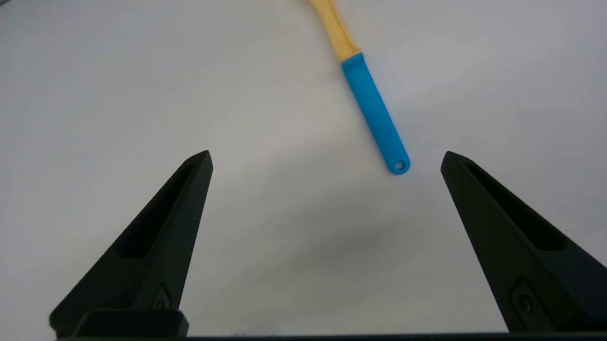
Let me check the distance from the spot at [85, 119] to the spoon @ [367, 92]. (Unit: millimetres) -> 202 millimetres
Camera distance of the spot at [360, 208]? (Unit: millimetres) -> 205 millimetres
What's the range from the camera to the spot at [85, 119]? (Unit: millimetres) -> 221 millimetres
